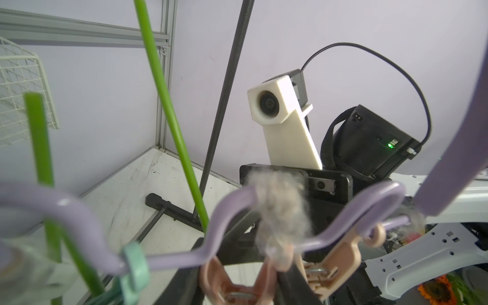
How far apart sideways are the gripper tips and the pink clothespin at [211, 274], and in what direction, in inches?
0.5 in to the left

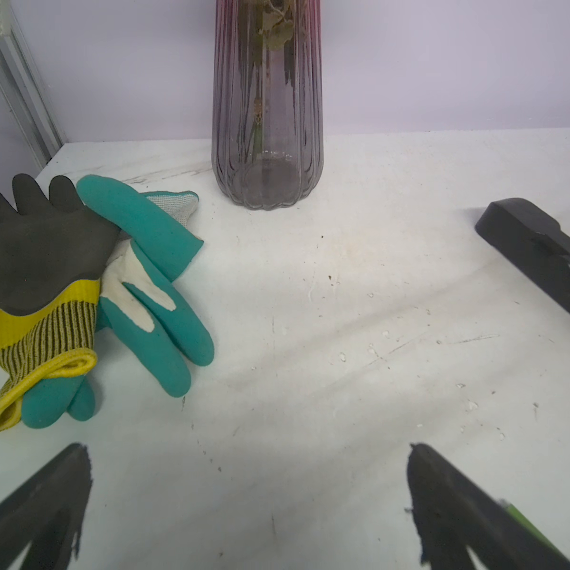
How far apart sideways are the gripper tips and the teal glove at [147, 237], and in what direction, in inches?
2.7 in to the left

